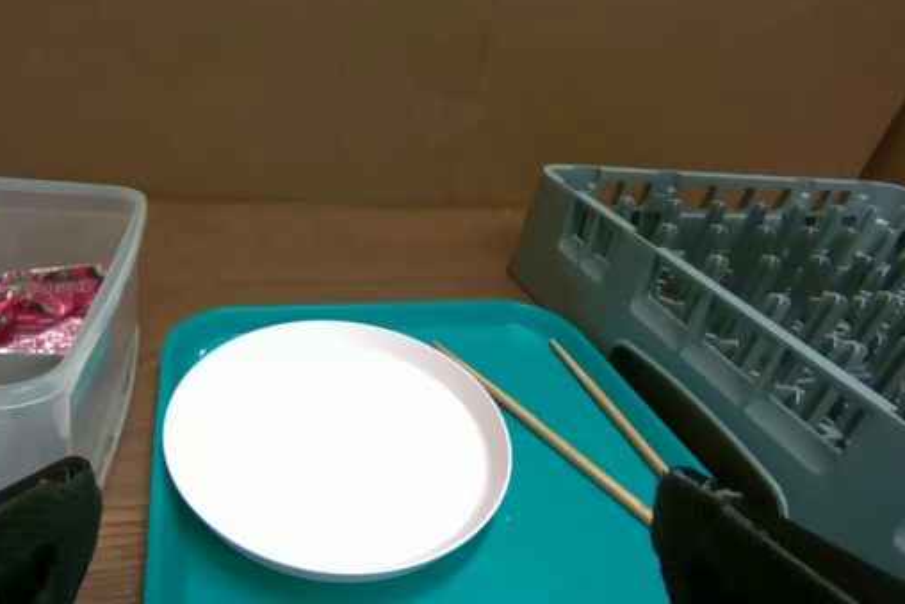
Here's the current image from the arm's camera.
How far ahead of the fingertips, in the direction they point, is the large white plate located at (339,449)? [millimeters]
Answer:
Along the tool axis, the large white plate located at (339,449) sits beyond the tool tip by 178 millimeters.
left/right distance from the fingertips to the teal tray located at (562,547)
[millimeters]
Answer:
With respect to the gripper tips, the lateral displacement of the teal tray located at (562,547) is 93 millimeters right.
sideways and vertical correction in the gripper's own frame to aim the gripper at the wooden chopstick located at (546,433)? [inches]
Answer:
To center the wooden chopstick located at (546,433) on the tool axis, the gripper moves 4.1 inches right and 6.5 inches down.
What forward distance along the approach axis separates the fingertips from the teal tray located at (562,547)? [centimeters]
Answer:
The axial distance from the jaws to the teal tray located at (562,547) is 13.3 centimeters.
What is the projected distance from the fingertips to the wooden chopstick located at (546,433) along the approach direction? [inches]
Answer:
Projected onto the approach axis, the distance from the fingertips to the wooden chopstick located at (546,433) comes to 8.2 inches.
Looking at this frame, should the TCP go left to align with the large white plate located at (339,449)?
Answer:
yes
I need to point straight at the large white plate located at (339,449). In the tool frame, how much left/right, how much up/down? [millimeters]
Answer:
The in-plane displacement from the gripper axis to the large white plate located at (339,449) amounts to 22 millimeters left and 151 millimeters down.
